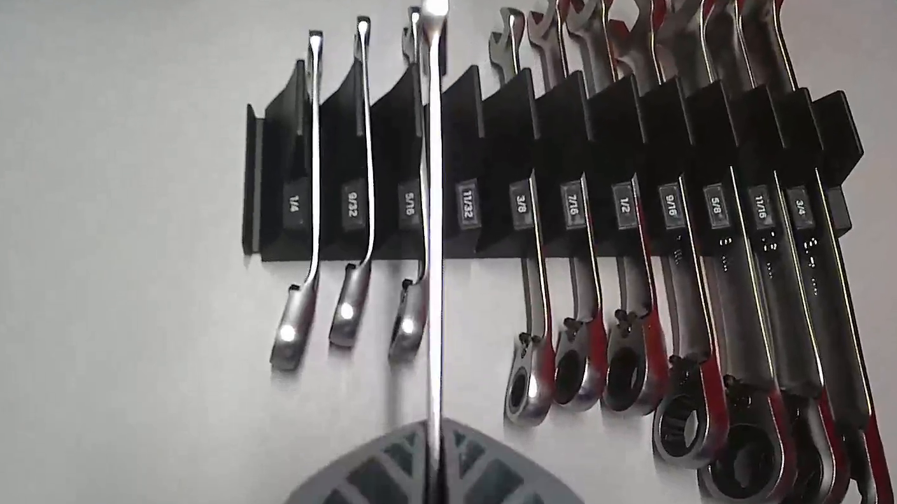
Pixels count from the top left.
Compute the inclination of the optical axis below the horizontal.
69°
